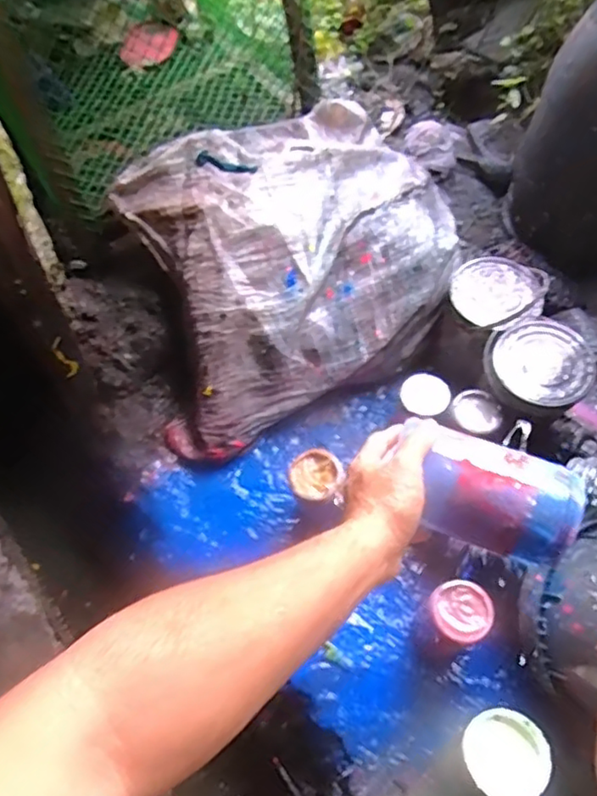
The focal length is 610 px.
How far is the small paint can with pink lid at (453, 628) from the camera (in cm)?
99.0
